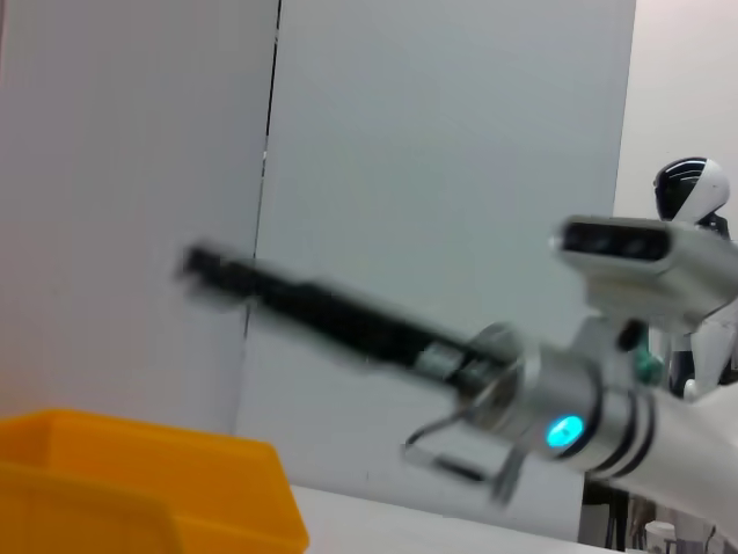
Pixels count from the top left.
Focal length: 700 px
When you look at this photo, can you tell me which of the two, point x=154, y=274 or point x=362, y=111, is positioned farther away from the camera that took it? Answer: Point x=362, y=111
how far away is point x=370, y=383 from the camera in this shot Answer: About 0.802 metres
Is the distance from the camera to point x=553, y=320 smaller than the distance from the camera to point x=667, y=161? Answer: Yes
